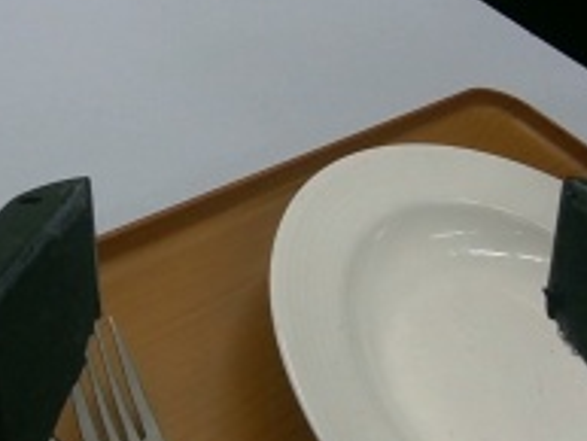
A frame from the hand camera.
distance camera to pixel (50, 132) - 30.7 centimetres.
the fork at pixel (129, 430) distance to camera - 21.5 centimetres.
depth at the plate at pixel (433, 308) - 28.5 centimetres.
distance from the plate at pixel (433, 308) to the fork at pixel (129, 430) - 13.5 centimetres.
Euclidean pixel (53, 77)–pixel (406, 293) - 20.9 centimetres.
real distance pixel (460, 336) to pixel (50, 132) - 20.7 centimetres.
